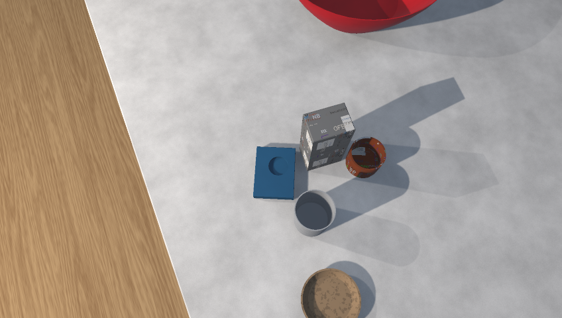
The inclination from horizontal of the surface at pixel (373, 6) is 0 deg.
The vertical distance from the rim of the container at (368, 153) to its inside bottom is 32 millimetres.
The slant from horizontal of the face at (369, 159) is 0 deg.
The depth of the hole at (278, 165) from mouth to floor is 4 millimetres.
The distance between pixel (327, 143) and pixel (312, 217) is 109 millimetres.
